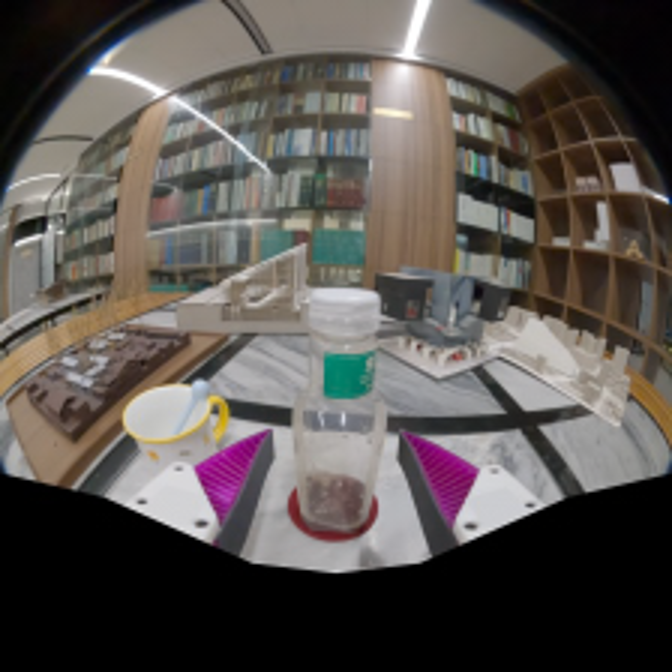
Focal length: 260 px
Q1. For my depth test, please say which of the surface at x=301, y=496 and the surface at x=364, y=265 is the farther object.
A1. the surface at x=364, y=265

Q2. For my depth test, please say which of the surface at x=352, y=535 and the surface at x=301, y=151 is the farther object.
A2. the surface at x=301, y=151

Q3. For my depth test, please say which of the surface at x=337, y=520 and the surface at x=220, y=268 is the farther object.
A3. the surface at x=220, y=268

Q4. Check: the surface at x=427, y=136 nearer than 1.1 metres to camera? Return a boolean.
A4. false

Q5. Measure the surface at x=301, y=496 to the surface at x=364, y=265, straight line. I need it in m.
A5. 2.05 metres

